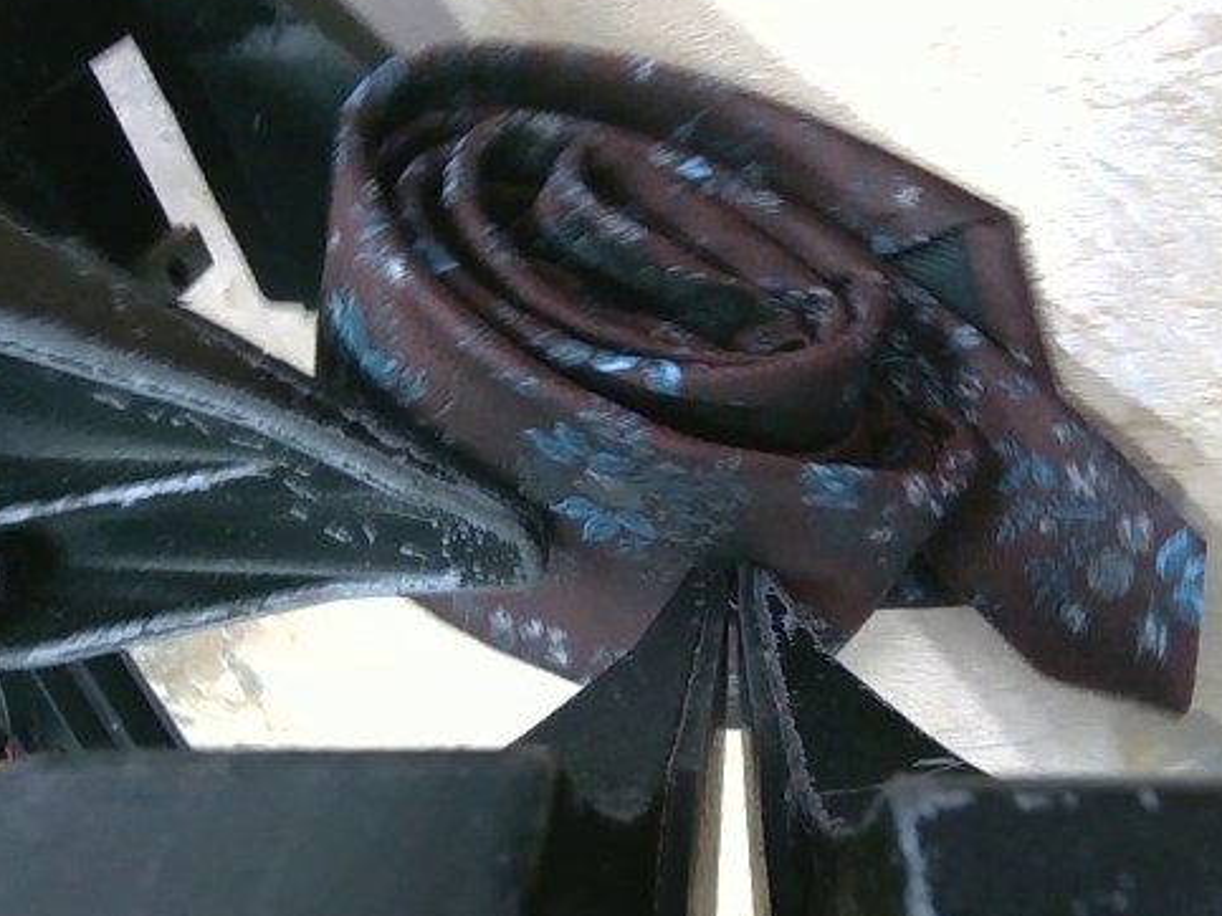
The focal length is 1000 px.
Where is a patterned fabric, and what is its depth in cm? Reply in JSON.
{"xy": [699, 320], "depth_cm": 13.9}
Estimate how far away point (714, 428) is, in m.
0.12
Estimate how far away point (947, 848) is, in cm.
3.2
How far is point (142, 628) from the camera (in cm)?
13.4
